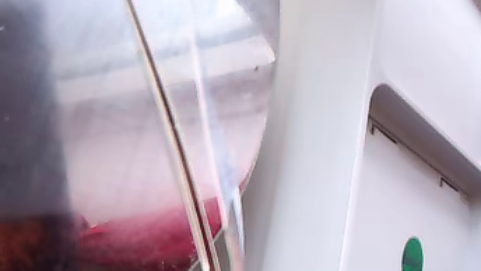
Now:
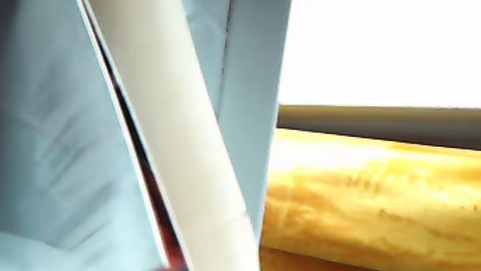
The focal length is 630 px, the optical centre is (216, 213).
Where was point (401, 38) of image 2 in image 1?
out of view
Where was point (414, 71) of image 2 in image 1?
out of view
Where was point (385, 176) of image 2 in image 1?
out of view
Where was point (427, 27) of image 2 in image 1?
out of view
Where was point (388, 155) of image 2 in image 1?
out of view
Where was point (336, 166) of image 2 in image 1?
out of view
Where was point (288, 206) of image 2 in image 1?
out of view
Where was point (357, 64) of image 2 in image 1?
out of view
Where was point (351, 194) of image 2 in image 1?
out of view
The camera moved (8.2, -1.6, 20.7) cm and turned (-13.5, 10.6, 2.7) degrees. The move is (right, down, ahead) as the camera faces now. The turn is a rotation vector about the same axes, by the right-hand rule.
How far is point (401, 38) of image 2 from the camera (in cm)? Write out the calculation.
Match in image 1: out of view, so can't triangulate
Estimated depth ≈ 59.8 cm
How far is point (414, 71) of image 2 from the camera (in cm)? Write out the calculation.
Match in image 1: out of view, so can't triangulate
Estimated depth ≈ 58.9 cm
